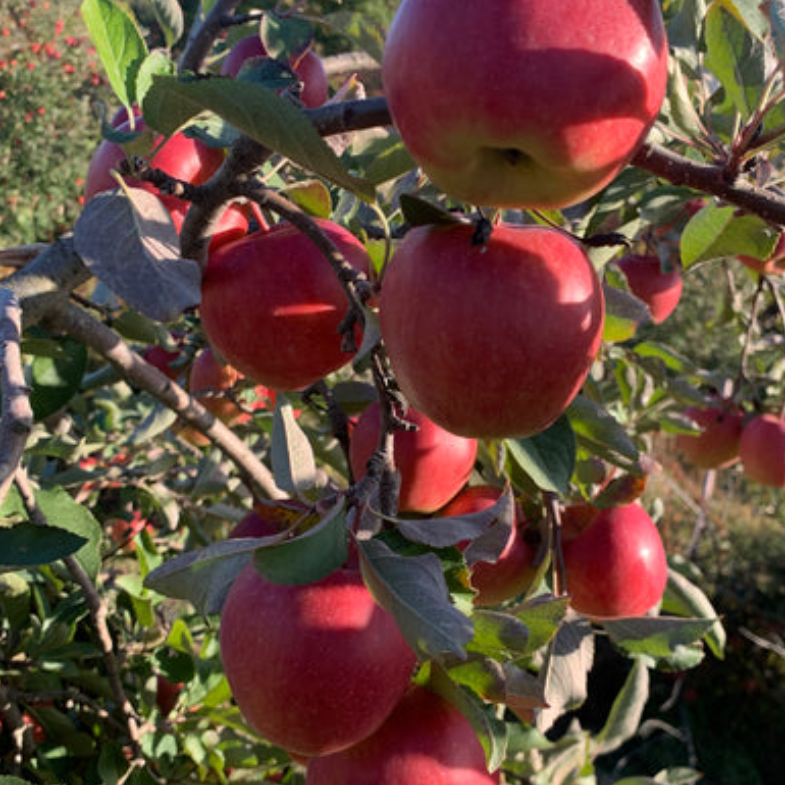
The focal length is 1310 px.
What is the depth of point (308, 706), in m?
0.441
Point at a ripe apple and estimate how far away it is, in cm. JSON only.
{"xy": [527, 64], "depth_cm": 35.1}
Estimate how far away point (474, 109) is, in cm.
35.2
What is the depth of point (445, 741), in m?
0.489
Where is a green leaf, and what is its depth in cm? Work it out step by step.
Pixel: (249, 121)
Edge pixels: (155, 82), (370, 188)
Size in the image = √((370 − 155)² + (188 − 82)²) = 240 px
Physical size ≈ 7.2 cm
Distance = focal length × physical size ÷ size in the image = 1310 × 7.2 ÷ 240 = 39.3 cm
